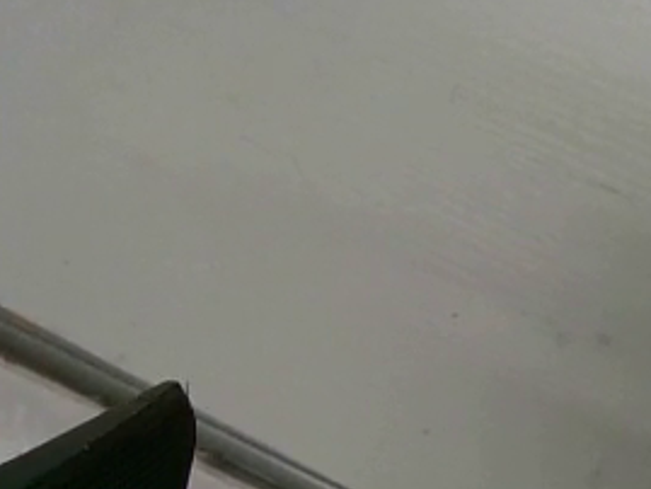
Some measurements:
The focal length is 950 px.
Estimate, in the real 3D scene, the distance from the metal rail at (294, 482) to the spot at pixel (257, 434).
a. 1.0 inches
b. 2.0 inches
a. 1.0 inches

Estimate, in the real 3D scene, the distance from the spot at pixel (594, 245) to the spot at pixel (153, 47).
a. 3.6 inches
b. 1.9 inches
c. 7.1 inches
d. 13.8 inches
c. 7.1 inches

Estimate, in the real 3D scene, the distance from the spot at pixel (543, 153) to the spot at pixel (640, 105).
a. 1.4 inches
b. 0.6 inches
a. 1.4 inches

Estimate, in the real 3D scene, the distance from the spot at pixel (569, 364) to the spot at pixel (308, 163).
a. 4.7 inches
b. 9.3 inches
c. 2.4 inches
a. 4.7 inches

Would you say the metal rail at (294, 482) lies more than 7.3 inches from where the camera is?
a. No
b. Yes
b. Yes

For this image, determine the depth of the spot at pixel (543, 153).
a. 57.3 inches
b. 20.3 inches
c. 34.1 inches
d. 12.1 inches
d. 12.1 inches

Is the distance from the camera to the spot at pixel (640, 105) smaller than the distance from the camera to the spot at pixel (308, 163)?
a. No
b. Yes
b. Yes

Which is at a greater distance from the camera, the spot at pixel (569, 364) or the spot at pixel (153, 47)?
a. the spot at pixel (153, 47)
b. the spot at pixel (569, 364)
a. the spot at pixel (153, 47)

